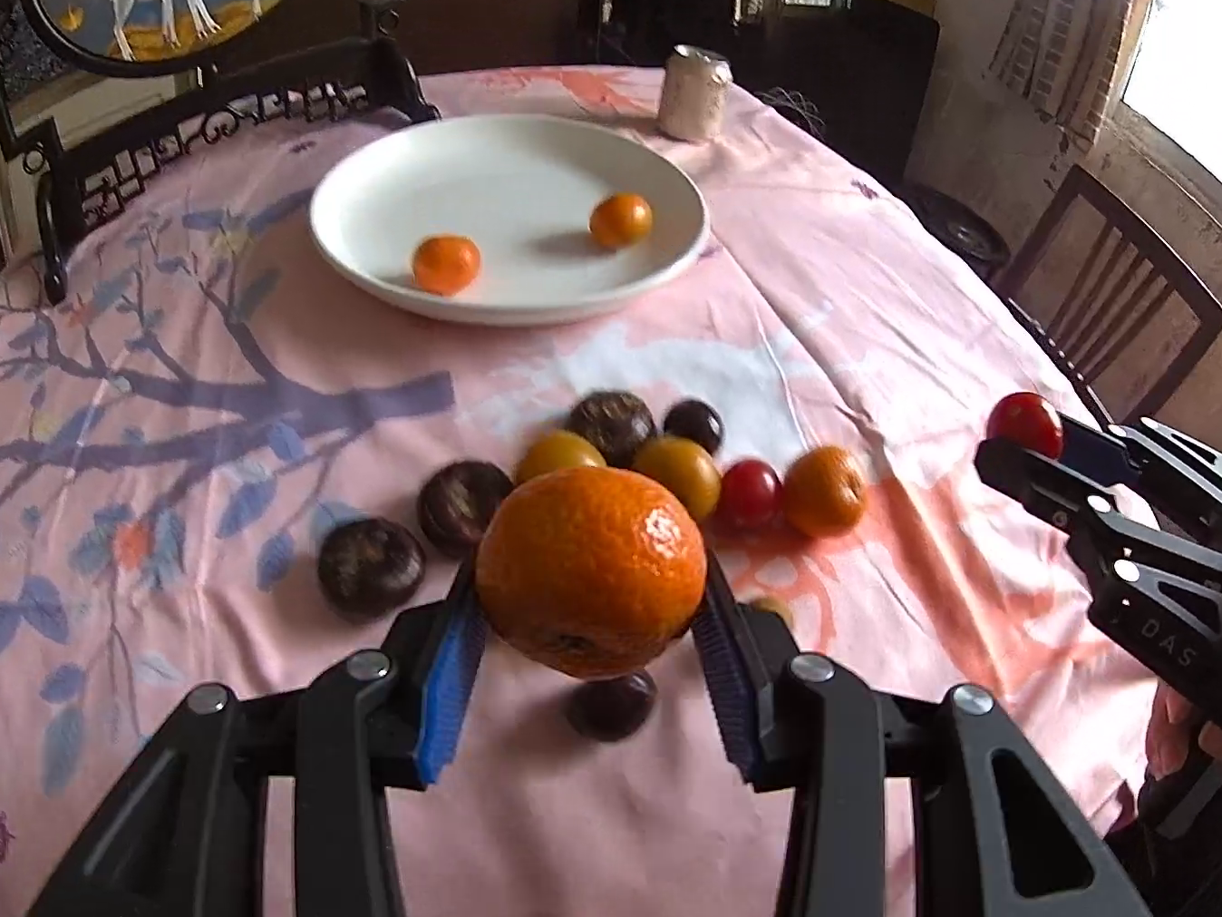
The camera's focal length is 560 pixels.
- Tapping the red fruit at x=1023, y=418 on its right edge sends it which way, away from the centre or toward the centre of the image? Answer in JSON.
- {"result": "toward the centre"}
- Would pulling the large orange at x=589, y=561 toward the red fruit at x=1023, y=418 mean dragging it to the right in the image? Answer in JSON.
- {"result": "yes"}
